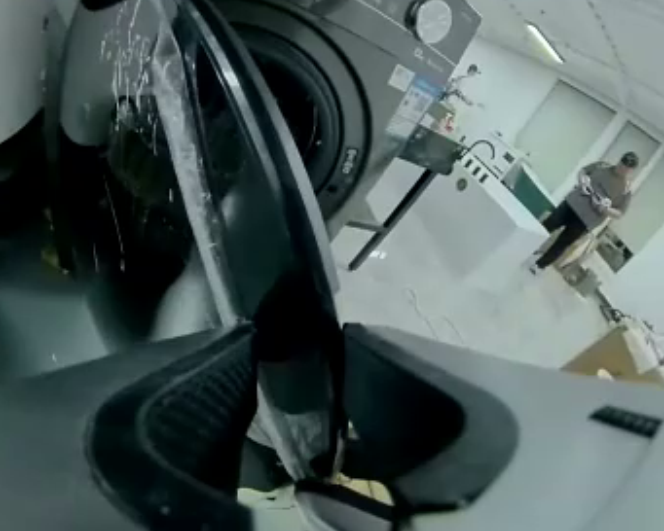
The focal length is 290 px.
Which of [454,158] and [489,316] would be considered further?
[489,316]

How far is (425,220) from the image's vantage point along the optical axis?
8.265ft

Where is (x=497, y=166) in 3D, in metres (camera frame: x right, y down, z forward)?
(3.373, -1.819, 5.345)

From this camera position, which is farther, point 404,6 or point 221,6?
point 404,6

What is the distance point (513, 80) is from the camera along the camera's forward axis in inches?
183.95

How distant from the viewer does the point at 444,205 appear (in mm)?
2380

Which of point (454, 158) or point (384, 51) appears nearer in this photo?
point (384, 51)

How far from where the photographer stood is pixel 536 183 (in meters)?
4.561

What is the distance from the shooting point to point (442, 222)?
2396 mm

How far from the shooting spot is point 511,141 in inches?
200.07

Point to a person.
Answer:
(598, 201)

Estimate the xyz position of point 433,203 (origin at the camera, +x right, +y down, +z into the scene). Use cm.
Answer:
(88.0, -50.7, 245.9)

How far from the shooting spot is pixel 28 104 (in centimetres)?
40.8

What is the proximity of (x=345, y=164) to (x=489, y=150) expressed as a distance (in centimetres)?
233.8

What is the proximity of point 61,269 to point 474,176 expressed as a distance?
8.345 ft

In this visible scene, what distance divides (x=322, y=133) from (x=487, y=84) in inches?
259.62

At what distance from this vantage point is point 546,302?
9.632ft

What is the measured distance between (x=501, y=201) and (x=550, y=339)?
1421 mm
